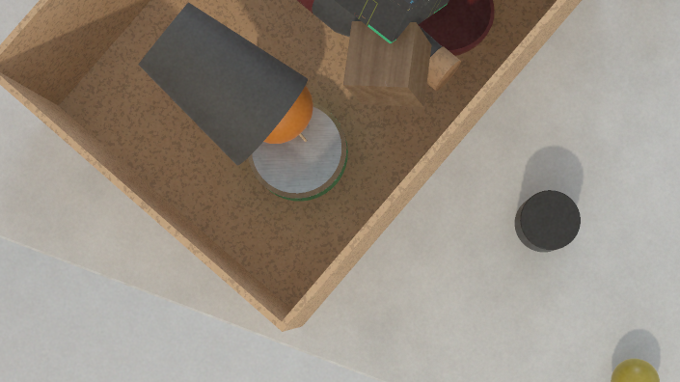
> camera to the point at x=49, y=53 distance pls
It's roughly 89.2 centimetres from the lens.
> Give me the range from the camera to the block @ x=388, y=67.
About 79.7 centimetres from the camera.
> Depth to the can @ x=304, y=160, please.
The depth is 93.4 centimetres.
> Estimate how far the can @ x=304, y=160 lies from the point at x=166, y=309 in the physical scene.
About 73.4 centimetres.
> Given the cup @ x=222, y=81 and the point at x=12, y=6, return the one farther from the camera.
The point at x=12, y=6 is further away.
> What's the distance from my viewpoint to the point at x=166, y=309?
It's 160.4 centimetres away.
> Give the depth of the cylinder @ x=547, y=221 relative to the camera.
91.1 centimetres or so.
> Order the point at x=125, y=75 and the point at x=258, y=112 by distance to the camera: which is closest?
The point at x=258, y=112 is closer to the camera.
